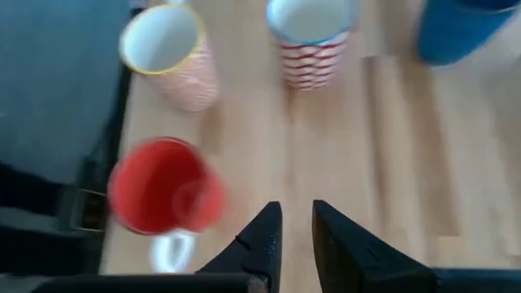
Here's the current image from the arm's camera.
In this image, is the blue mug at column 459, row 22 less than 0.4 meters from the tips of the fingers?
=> Yes
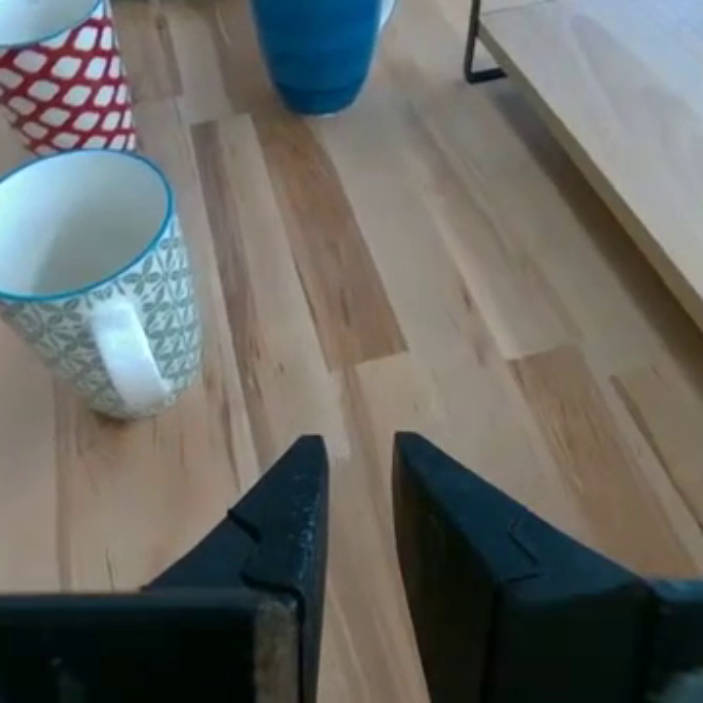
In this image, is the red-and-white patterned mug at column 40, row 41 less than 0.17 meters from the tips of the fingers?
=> No
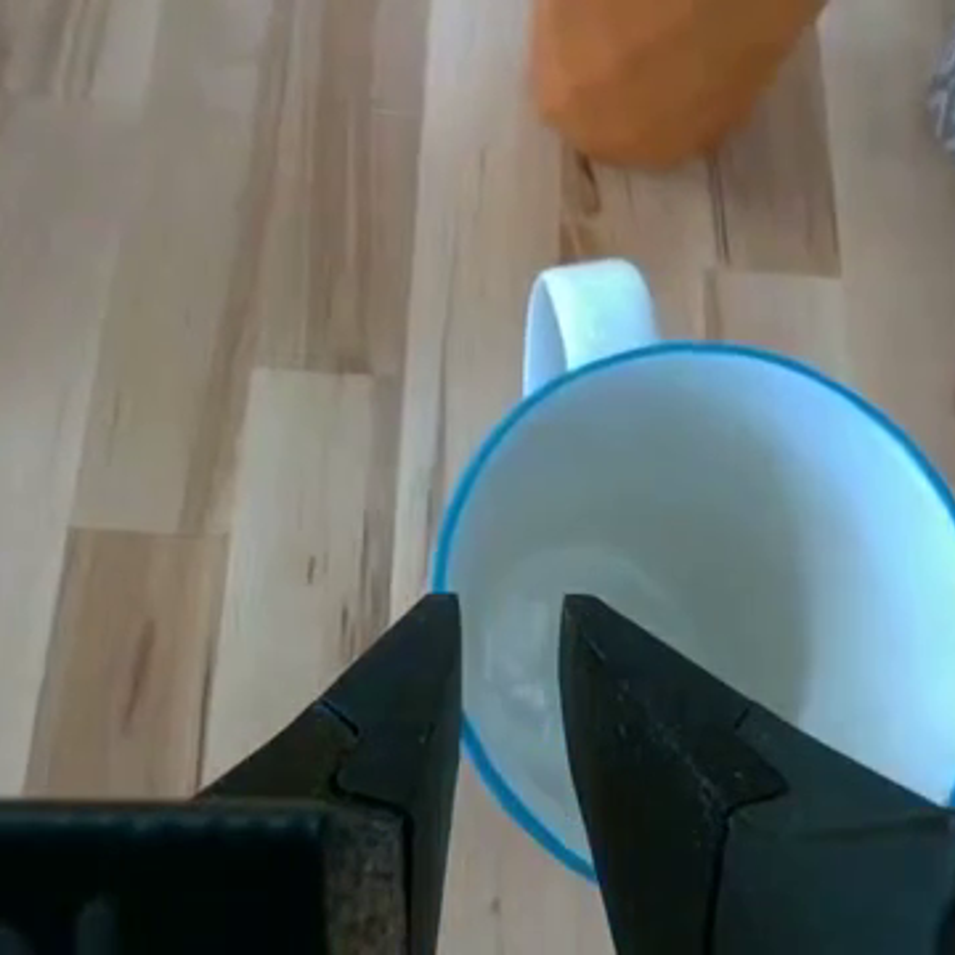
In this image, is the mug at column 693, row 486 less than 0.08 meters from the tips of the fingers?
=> Yes
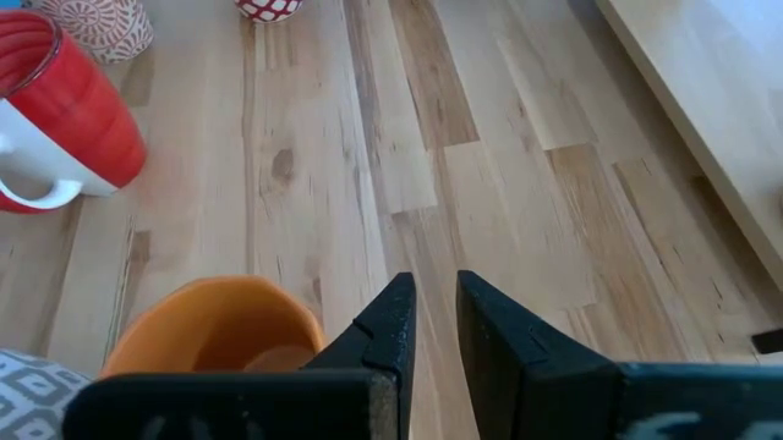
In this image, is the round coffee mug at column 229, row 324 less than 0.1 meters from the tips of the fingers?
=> No
